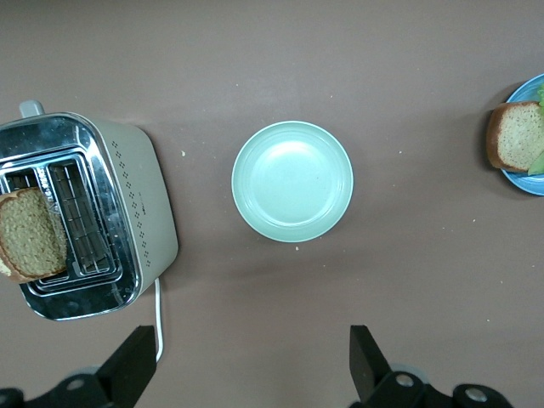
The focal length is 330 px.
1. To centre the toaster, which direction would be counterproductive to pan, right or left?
right
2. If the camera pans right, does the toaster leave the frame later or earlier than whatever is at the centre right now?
earlier
